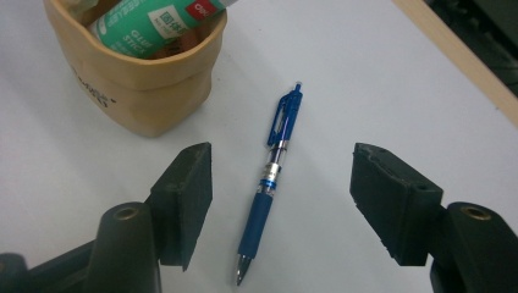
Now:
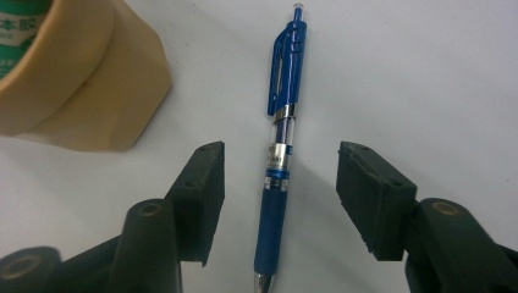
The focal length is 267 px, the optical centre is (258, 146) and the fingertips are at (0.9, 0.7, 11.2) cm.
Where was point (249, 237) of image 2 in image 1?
[237, 230]
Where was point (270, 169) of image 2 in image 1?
[264, 179]
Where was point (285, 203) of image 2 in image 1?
[270, 206]
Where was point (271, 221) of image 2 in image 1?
[259, 216]
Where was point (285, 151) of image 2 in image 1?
[277, 169]
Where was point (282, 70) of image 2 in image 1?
[283, 118]
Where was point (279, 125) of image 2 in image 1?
[274, 152]
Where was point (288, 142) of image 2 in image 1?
[280, 164]
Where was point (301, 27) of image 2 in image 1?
[299, 95]
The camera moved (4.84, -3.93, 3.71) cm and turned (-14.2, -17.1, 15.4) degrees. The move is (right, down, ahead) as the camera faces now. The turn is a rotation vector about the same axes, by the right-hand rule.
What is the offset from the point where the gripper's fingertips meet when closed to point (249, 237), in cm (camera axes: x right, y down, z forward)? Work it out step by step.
Match in image 1: (237, 230)
Lens distortion: small
Without the rotation = (237, 230) rotated by (14.2, 17.1, -15.4) degrees = (330, 155)
Shift in y = 155 - 237 = -82 px
Pixels from centre = 155 - 146 = 9 px
Depth = (focal length × move down - pixels from centre × move ahead) / shift = (267 × (-3.93) - 9 × 3.71) / (-82) = (-1049.31 - 33.39) / (-82) = -1082.7 / (-82) = 13.2 cm
Right of the camera = (x - centre x) × depth / focal length = (249 - 258) × 13.2 / 267 = -0.4 cm
Down from the camera = (y - centre y) × depth / focal length = (237 - 146) × 13.2 / 267 = 4.5 cm
Offset = (right, down, depth) - fingertips = (-0.4, 4.5, 13.2) - (0.9, 0.7, 11.2) = (-1.3, 3.8, 2.0) cm
Is that point where the fingertips would close? no
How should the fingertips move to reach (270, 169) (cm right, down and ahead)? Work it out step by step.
Match in image 1: (264, 179)
Lens distortion: small
Without the rotation = (264, 179) rotated by (14.2, 17.1, -15.4) degrees = (346, 99)
Shift in x = 346 - 270 = 76 px
Pixels from centre = 346 - 258 = 88 px
Depth = (focal length × move right - pixels from centre × move ahead) / shift = (267 × 4.84 - 88 × 3.71) / 76 = (1292.28 - 326.48) / 76 = 965.8 / 76 = 12.7 cm
Right of the camera = (x - centre x) × depth / focal length = (270 - 258) × 12.7 / 267 = 0.6 cm
Down from the camera = (y - centre y) × depth / focal length = (169 - 146) × 12.7 / 267 = 1.1 cm
Offset = (right, down, depth) - fingertips = (0.6, 1.1, 12.7) - (0.9, 0.7, 11.2) = (-0.3, 0.4, 1.5) cm
Is that point where the fingertips would close? maybe
